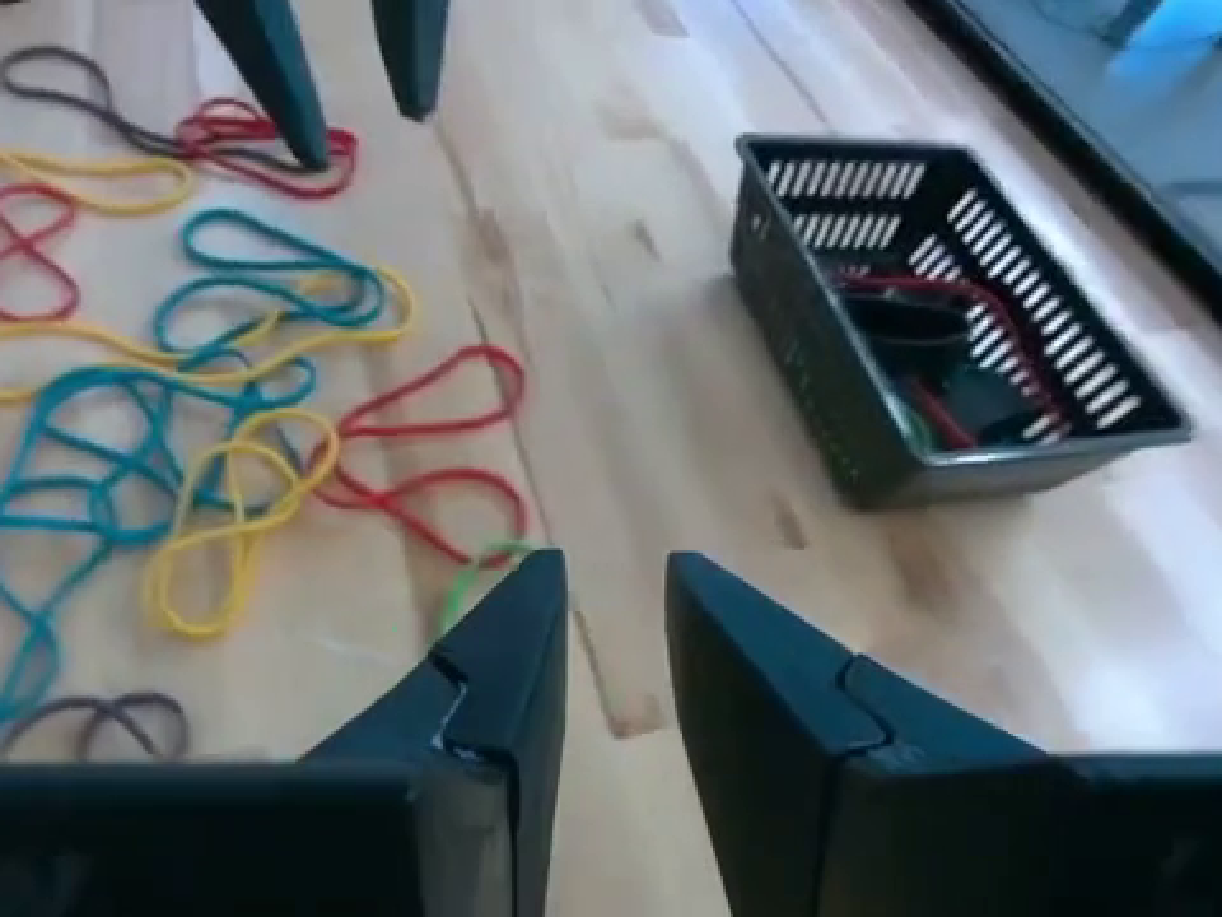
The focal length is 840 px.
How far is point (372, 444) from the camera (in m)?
0.27
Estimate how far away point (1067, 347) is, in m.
0.30
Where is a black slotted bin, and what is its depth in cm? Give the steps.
Location: (851, 207)
Opposite edges: (785, 378), (1042, 249)
Apparent size = √((1042 - 785)² + (378 - 249)²) = 288 px
Actual size ≈ 11.3 cm
Depth = focal length × actual size / apparent size = 840 × 11.3 / 288 = 33.0 cm
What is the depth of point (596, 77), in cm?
42.3
